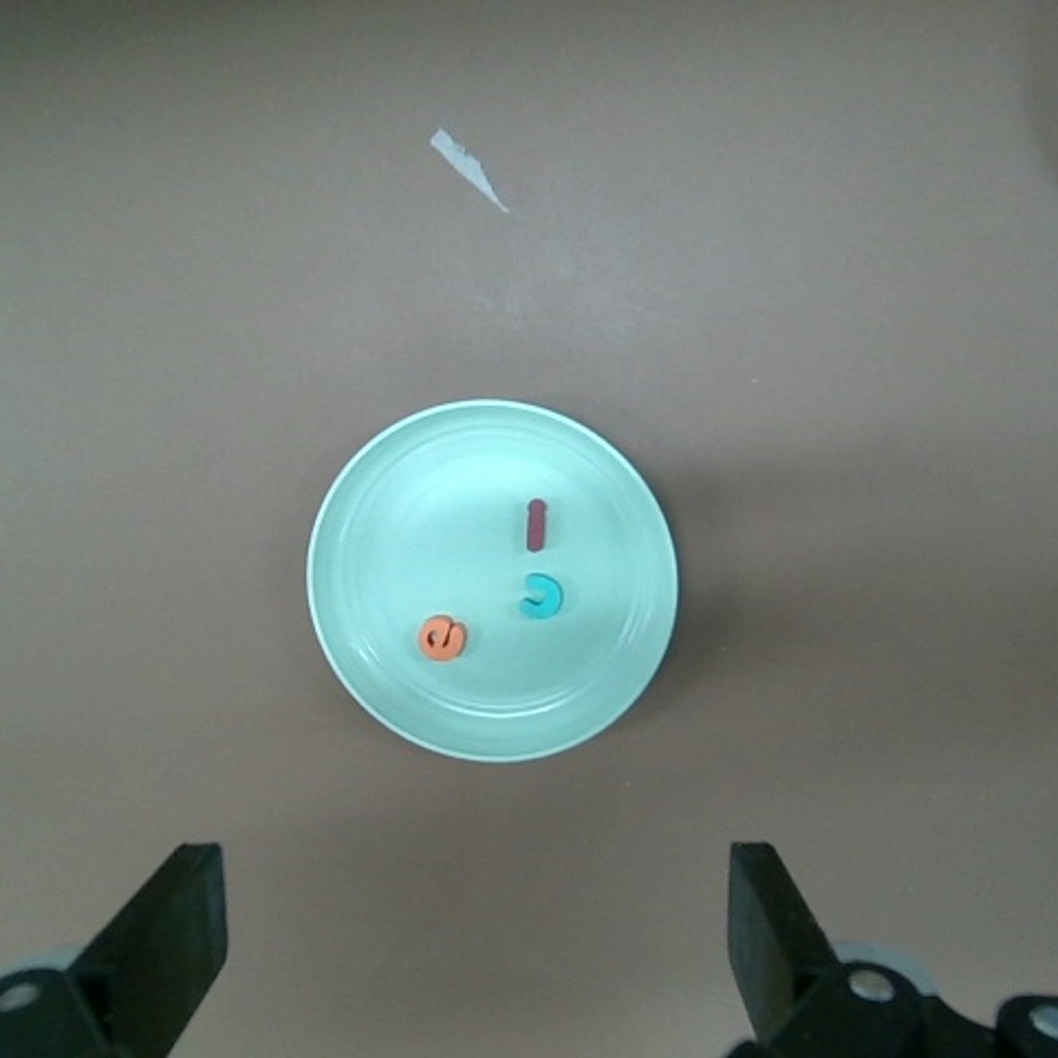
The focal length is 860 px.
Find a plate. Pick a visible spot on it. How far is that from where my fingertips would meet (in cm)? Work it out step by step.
Where the fingertips would meet: at (480, 861), depth ~ 16.4 cm
Plate: at (422, 541), depth ~ 46.9 cm
Forward = object depth - fingertip depth = 46.9 - 16.4 = 30.5 cm
Right of the fingertips ~ -5.1 cm
Down from the fingertips ~ -6.1 cm
Total distance = sqrt(forward**2 + right**2 + down**2) = sqrt(30.5**2 + (-5.1)**2 + (-6.1)**2) = 31.5 cm
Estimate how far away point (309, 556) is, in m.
0.454
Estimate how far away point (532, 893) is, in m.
0.510
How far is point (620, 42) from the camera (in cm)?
42.2
